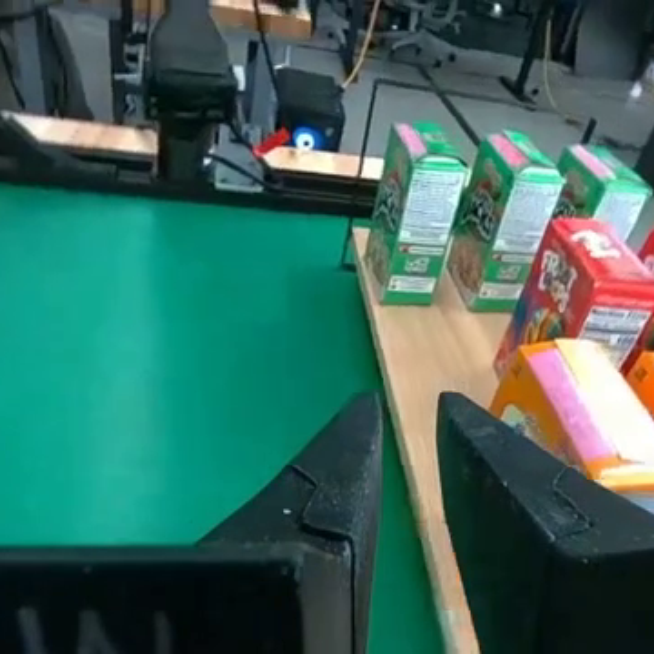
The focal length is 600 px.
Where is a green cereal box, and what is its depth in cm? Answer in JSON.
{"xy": [516, 180], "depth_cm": 40.9}
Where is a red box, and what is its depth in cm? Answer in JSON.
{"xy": [593, 297], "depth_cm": 31.4}
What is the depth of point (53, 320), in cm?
44.6
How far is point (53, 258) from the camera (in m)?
0.51
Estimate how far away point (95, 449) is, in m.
0.36
